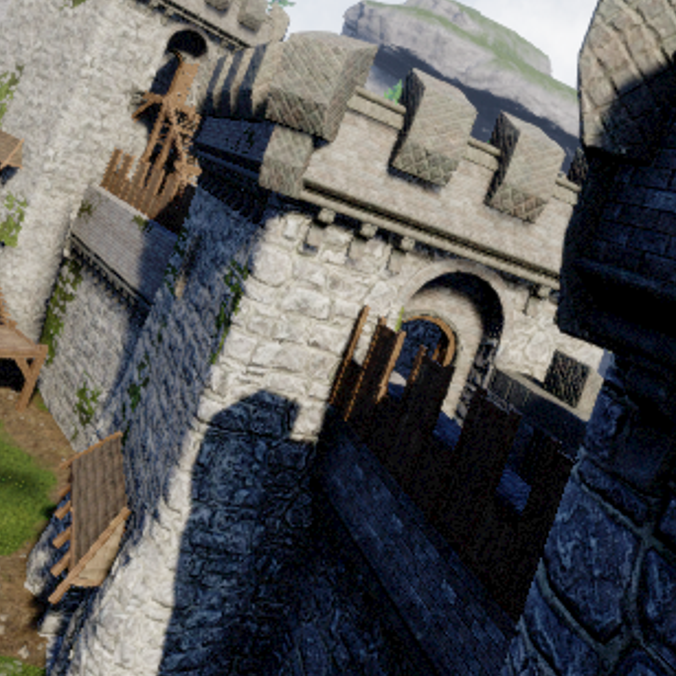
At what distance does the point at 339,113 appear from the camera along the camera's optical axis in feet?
44.7

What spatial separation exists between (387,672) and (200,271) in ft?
34.4

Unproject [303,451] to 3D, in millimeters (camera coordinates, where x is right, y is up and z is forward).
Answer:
(-632, -2296, 16448)

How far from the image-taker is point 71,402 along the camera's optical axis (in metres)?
34.0

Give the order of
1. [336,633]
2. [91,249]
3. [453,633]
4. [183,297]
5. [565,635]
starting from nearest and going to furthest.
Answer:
[565,635] < [453,633] < [336,633] < [183,297] < [91,249]

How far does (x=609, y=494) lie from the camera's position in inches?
205

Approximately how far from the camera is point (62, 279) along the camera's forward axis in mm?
38467

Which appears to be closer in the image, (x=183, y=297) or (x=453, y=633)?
(x=453, y=633)

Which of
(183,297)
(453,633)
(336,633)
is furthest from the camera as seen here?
(183,297)

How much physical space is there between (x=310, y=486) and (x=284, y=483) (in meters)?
0.58

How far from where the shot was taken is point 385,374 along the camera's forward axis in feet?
45.9

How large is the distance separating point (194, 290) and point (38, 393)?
20775mm

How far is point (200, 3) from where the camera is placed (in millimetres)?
36417

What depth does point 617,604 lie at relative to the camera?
498 centimetres

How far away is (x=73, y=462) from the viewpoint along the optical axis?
22386 mm

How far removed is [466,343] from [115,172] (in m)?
26.6

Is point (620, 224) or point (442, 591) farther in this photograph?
point (442, 591)

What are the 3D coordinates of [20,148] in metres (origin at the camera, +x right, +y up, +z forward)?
(-15.89, 9.91, 36.71)

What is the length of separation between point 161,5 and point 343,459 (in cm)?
2939

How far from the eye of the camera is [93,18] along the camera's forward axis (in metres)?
34.4

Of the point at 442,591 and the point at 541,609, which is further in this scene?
the point at 442,591

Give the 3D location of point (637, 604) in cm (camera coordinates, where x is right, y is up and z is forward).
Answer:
(199, -170, 483)

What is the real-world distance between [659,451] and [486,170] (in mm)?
11578
